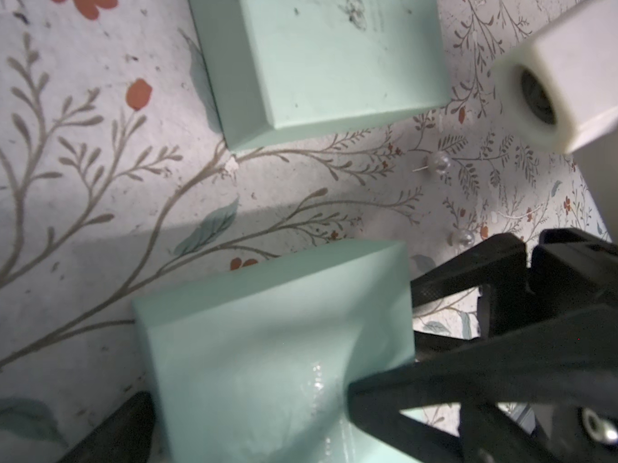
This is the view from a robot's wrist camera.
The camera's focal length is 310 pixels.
Q: Calculate the gripper-frame translation, excluding approach, that aligns the gripper with the box seen at [270, 338]. Answer in millimeters.
A: 9 mm left and 27 mm up in the gripper's own frame.
